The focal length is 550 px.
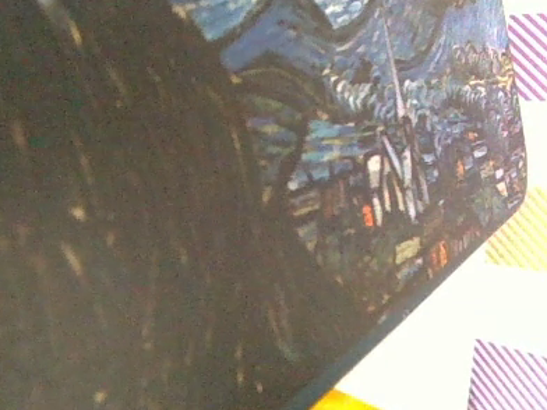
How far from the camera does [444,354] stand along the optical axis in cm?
49.9

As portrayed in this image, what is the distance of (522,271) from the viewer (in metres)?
0.620

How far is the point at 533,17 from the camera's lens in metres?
0.586

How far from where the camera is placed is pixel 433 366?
47.3 cm

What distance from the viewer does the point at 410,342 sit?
1.357 feet

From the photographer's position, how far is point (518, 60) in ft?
1.964

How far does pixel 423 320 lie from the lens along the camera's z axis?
0.430 metres

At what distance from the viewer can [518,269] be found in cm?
62.2

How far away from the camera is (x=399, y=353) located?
395 millimetres
